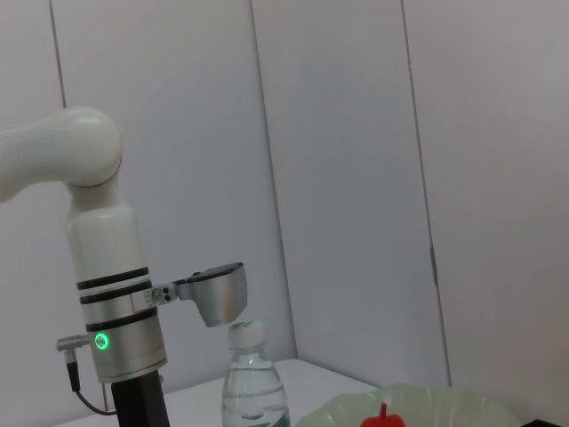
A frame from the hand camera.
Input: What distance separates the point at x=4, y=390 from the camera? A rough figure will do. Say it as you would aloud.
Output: seventy-eight centimetres
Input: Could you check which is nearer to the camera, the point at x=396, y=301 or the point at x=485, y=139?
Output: the point at x=485, y=139
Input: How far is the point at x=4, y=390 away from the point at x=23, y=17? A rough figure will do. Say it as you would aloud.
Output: fifty-five centimetres
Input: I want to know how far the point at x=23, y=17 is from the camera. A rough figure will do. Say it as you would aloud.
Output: eighty-one centimetres
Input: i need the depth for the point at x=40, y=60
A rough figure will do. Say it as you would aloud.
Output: eighty-two centimetres
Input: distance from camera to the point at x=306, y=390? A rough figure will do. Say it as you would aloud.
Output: eighty-two centimetres
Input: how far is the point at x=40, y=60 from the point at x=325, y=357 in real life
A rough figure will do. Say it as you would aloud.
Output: sixty-six centimetres
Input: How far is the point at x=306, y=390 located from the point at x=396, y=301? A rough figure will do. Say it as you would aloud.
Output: twenty-one centimetres
